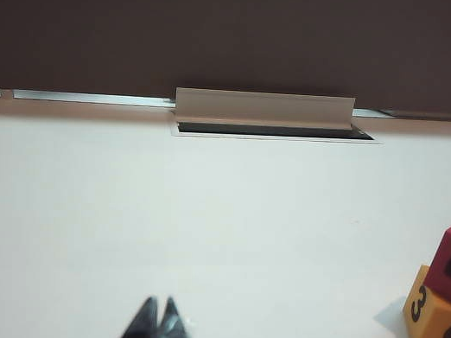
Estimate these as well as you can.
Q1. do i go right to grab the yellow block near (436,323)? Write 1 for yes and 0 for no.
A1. 1

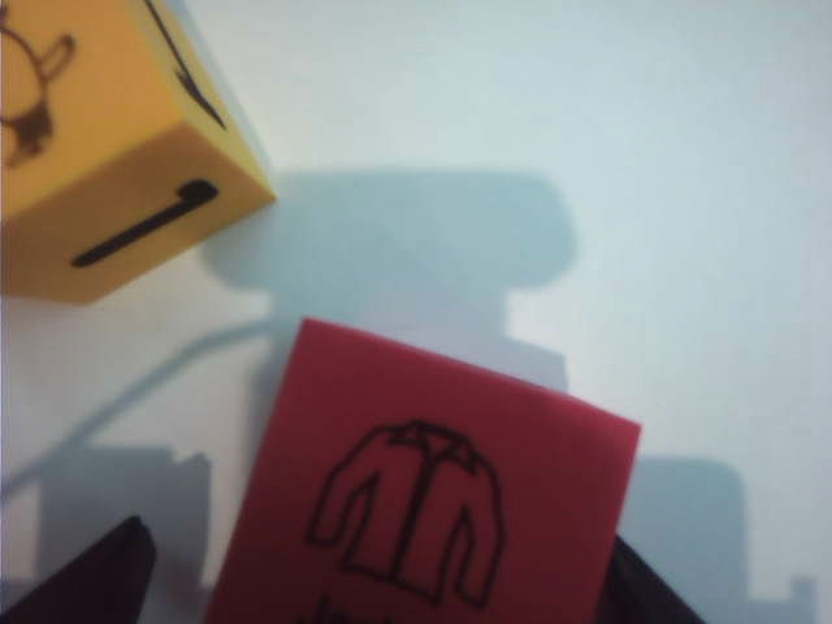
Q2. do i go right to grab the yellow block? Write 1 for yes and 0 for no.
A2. 0

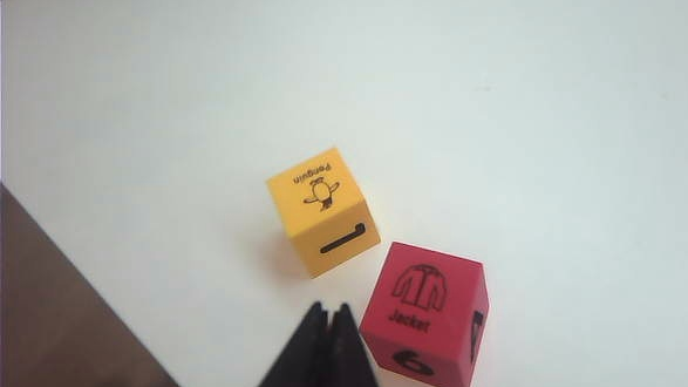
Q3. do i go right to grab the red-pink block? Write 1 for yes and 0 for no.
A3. 1

